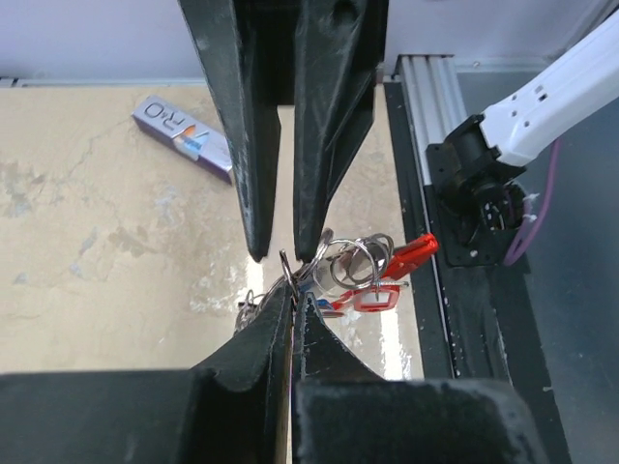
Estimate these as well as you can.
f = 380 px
Query: Tell which is farther away: the spot at (437,47) or the spot at (567,285).
Result: spot at (437,47)
Query: Which is the more distant of the spot at (485,35) and the spot at (576,340)?
Result: spot at (485,35)
Query: Is it more than 0.3 m from the camera to the spot at (116,154)?
Result: Yep.
Query: Compared with the spot at (437,90), is the spot at (432,291) farther from the camera?
Result: Nope.
Query: Taking depth into account, what's the distance between the spot at (567,285) and the spot at (432,291) in meters? Digits only.
Result: 0.182
Query: How far is the spot at (485,35) to the spot at (437,90) in meters? Digits only.
Result: 0.120
